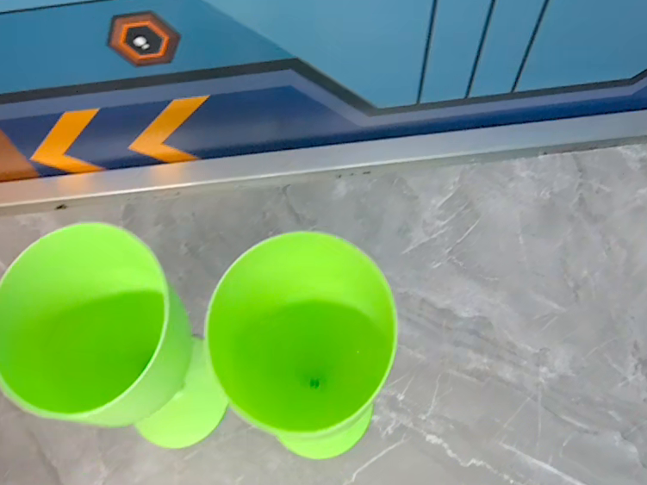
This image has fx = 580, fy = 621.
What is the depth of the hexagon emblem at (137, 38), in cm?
36.8
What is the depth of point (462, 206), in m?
0.439
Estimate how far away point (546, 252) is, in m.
0.422
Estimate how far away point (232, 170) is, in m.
0.477
